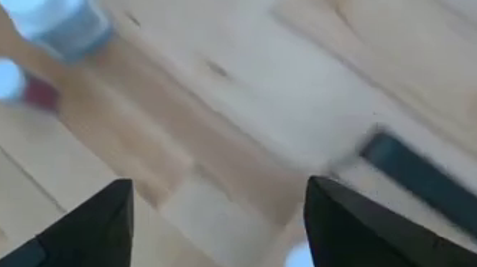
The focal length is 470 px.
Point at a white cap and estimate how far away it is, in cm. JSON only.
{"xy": [3, 75], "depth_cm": 29.4}
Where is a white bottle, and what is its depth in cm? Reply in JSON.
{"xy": [61, 20], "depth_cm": 29.3}
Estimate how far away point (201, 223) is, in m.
0.31
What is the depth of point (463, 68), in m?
0.29
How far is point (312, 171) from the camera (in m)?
0.30
